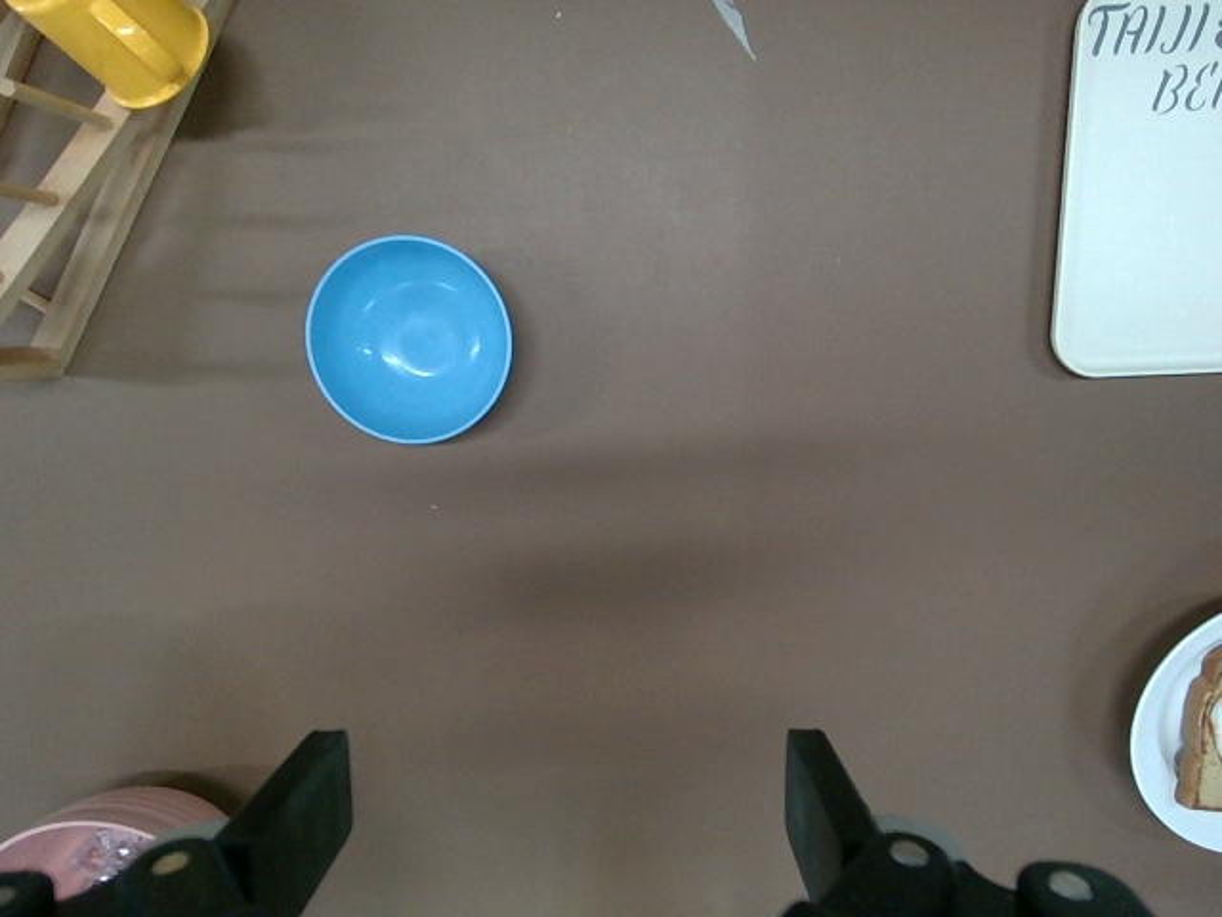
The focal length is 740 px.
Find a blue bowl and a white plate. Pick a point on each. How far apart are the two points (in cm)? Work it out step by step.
Blue bowl: pixel (409, 339), depth ≈ 51.9 cm
White plate: pixel (1159, 707), depth ≈ 58.1 cm
Offset in the image plane ≈ 64.1 cm
Depth offset = 58.1 - 51.9 = 6.2 cm
Straight-line distance = √(offset in the image plane² + depth offset²) = √(64.1² + 6.2²) = 64.4 cm
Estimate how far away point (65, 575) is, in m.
0.563
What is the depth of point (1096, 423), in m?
0.546
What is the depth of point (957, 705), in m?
0.592
